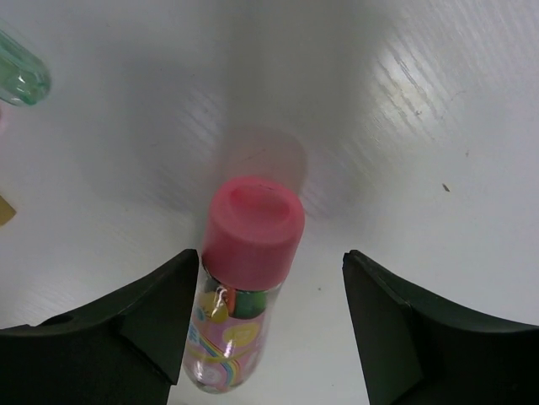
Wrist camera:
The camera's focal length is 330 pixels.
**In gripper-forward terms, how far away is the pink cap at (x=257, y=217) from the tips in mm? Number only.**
6

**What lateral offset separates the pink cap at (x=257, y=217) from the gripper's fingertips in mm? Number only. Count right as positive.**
-5

